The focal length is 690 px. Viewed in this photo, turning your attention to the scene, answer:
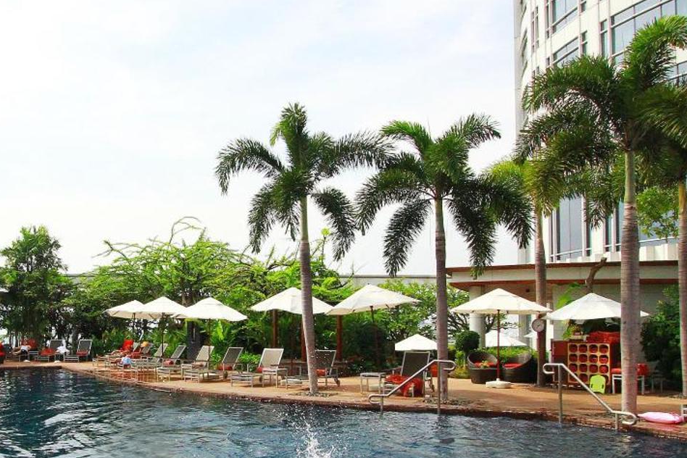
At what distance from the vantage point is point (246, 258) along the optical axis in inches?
1140

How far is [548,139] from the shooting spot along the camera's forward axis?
15665 millimetres

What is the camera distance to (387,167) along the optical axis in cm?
1854

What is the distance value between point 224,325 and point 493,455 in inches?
632

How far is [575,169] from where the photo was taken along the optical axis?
15433 millimetres

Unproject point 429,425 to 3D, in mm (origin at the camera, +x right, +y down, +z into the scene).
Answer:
(1539, 3727, 13282)

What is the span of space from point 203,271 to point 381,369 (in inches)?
346

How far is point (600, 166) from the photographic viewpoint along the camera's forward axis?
16.6 m

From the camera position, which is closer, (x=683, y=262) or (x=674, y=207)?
(x=683, y=262)

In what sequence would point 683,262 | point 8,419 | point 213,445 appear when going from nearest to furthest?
1. point 213,445
2. point 8,419
3. point 683,262

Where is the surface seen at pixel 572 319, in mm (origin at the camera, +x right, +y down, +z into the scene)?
(5370, 2311, 18282)

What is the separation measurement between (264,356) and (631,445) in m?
10.7

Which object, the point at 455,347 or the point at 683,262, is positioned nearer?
the point at 683,262

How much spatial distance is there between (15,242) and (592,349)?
24.0 metres

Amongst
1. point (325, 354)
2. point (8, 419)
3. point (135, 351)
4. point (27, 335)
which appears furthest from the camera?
point (27, 335)

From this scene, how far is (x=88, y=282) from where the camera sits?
30993 mm

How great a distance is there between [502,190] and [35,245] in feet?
70.5

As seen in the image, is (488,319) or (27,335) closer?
(488,319)

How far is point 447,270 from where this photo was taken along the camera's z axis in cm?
2094

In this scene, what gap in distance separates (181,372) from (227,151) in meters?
7.28

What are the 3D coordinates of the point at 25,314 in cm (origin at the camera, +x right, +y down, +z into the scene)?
(-1480, 392, 3006)

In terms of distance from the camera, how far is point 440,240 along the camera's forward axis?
58.2 feet

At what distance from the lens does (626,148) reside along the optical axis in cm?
1501
